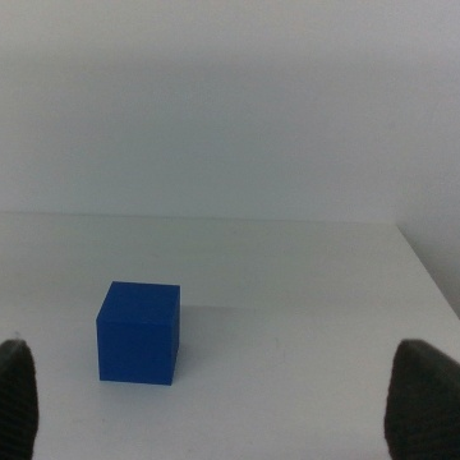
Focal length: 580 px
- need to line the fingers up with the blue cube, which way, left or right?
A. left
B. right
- A. left
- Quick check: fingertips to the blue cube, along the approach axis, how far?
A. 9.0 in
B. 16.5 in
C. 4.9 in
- A. 9.0 in
